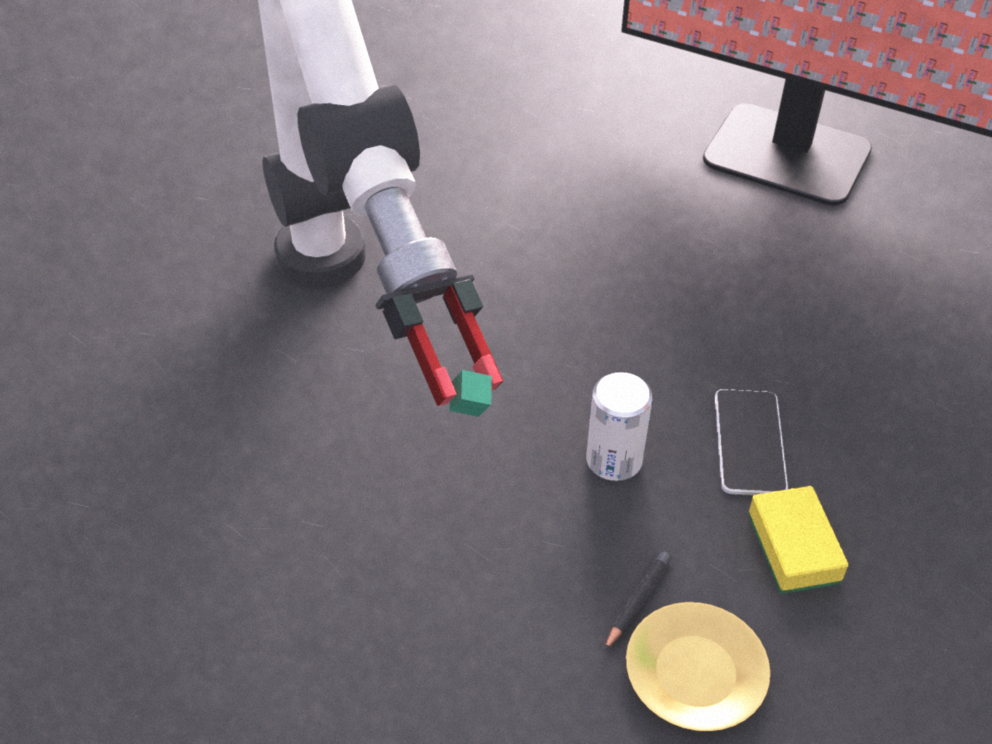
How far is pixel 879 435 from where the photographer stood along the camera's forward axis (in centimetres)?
148.6

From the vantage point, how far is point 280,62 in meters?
1.413

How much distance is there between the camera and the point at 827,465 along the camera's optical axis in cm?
145.4

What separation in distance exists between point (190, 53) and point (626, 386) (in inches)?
41.55

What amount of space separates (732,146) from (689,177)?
0.091 metres

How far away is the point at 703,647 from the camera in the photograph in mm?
1286

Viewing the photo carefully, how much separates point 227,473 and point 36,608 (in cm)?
25.3

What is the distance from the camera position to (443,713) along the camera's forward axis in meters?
1.239

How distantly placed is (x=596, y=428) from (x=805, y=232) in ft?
1.770

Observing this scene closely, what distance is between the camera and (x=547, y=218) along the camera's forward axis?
5.733 ft

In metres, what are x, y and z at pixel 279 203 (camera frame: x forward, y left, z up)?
(1.570, 0.276, 0.214)

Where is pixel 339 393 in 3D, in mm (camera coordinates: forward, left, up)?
(1523, 193, -27)

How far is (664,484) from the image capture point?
1433 millimetres

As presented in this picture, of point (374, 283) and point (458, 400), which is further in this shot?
point (374, 283)

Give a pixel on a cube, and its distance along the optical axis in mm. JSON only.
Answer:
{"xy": [471, 393], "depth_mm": 1189}

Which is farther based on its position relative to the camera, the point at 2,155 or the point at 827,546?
the point at 2,155

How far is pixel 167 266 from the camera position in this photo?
5.493ft

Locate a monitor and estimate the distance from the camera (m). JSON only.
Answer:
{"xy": [833, 55], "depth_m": 1.699}

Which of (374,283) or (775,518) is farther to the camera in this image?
(374,283)
